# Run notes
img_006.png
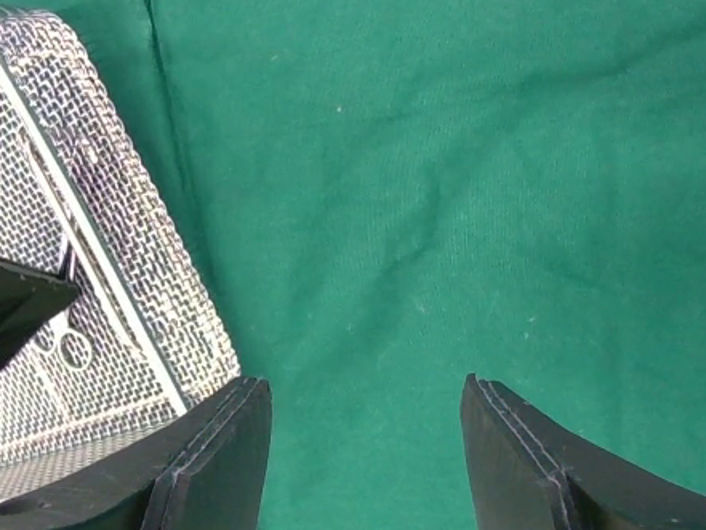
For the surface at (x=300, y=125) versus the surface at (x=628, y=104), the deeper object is the surface at (x=300, y=125).
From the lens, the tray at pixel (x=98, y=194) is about 305 mm away.
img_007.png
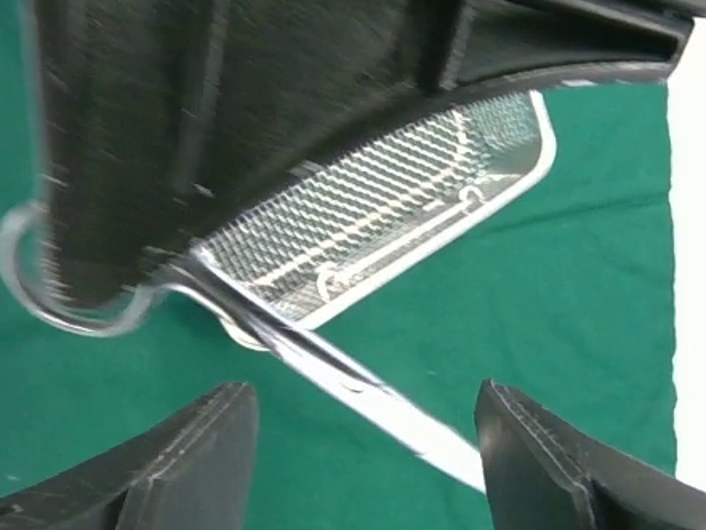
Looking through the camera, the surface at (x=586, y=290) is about 548 mm away.
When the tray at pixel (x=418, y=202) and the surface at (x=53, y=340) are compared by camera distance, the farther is the tray at pixel (x=418, y=202).
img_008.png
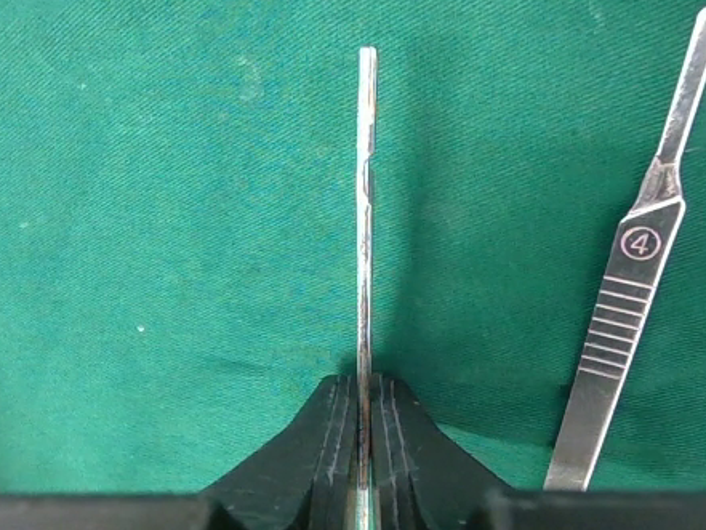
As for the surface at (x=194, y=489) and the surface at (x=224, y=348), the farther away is the surface at (x=194, y=489).
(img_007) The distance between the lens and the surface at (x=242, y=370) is 402 mm.
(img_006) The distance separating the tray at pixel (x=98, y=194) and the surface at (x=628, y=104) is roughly 241 mm.
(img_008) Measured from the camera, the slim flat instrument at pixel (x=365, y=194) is 127 mm away.
